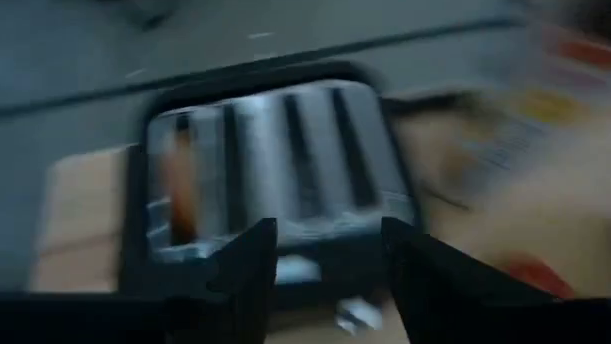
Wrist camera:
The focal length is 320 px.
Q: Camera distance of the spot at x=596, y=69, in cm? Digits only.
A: 18.4
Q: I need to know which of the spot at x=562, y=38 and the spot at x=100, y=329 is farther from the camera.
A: spot at x=562, y=38
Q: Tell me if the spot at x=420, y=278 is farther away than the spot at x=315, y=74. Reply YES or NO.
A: NO
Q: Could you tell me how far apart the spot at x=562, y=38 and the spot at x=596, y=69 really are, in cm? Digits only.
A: 2.6
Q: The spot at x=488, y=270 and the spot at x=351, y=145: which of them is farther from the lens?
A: spot at x=351, y=145
